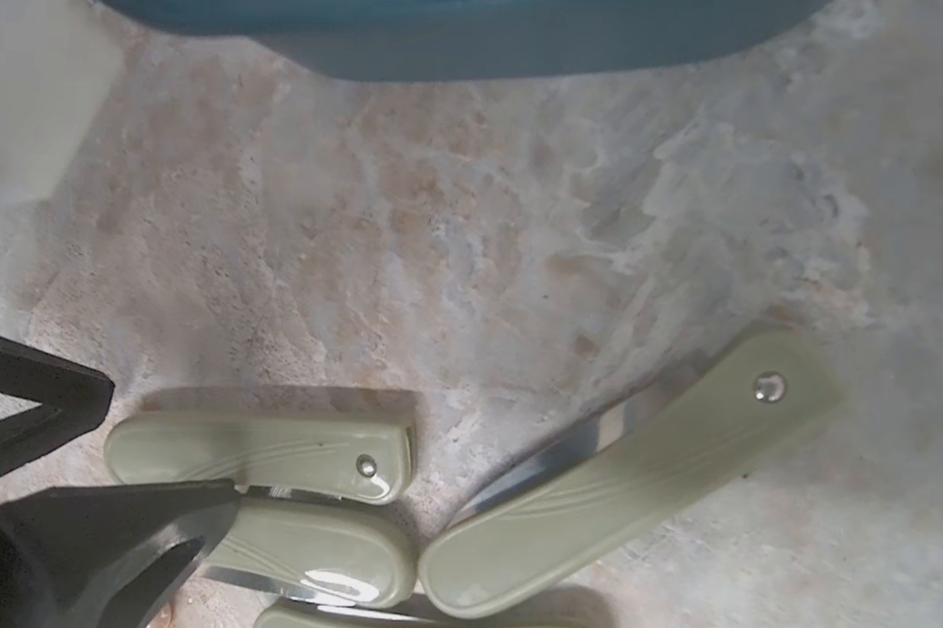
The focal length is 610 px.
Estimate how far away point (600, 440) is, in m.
0.146
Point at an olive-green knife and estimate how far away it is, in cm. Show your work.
Pixel: (689, 435)
Edges: (423, 588), (816, 355)
Size in the image = sqrt((816 - 423)**2 + (588 - 355)**2) = 457 px
True size ~ 10.3 cm
Depth = focal length * true size / size in the image = 610 * 10.3 / 457 = 13.7 cm
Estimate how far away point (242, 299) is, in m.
0.179
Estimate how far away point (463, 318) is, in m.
0.156
